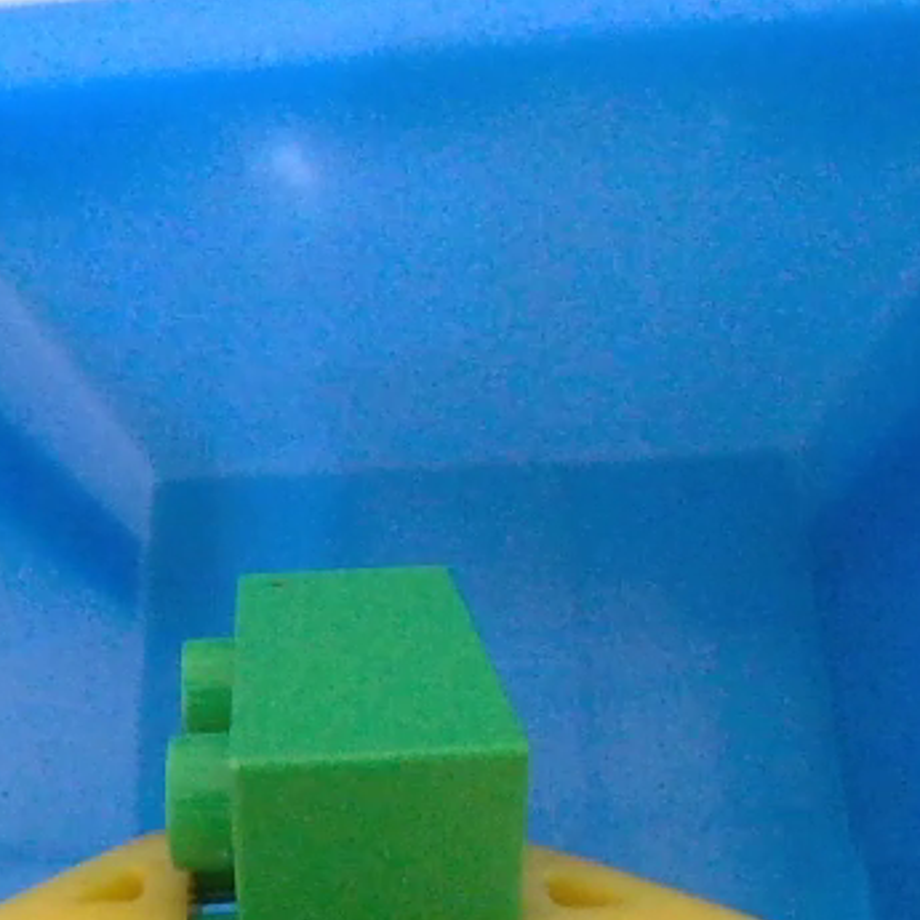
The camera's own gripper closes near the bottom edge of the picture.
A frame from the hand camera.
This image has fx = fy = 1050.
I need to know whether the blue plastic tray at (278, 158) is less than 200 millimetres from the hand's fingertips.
yes
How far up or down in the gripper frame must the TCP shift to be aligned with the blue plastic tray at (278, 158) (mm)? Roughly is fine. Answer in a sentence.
Move 56 millimetres up.
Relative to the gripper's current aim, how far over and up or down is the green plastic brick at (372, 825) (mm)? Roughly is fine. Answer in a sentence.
Correction is 1 millimetre right and 27 millimetres up.
